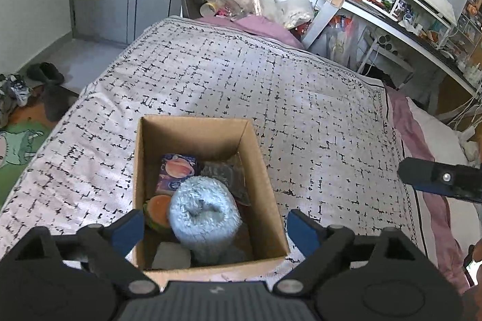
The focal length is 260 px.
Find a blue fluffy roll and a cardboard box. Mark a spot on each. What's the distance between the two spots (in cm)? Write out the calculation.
Blue fluffy roll: at (204, 214), depth ≈ 27.0 cm
Cardboard box: at (263, 183), depth ≈ 30.5 cm
Offset in the image plane ≈ 7.5 cm
Depth offset = 30.5 − 27.0 = 3.5 cm
Total distance = √(offset in the image plane² + depth offset²) = √(7.5² + 3.5²) = 8.3 cm
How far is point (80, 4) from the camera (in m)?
1.247
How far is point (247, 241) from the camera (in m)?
0.332
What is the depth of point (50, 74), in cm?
108.9
